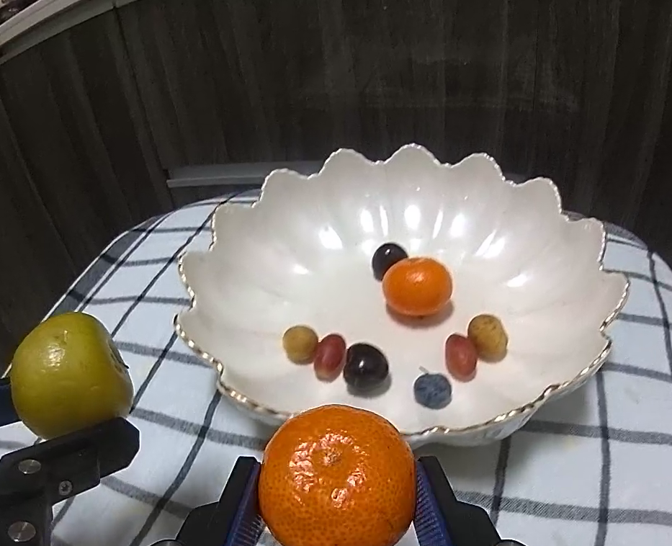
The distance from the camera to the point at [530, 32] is 0.453 m.
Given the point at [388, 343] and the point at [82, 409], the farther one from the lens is the point at [388, 343].
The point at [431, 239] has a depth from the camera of 0.370 m.
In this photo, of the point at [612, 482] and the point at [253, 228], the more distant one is the point at [253, 228].
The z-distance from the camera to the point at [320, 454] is 0.099 m.
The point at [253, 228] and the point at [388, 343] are 0.141 m apart.
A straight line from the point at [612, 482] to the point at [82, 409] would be 0.257 m long.
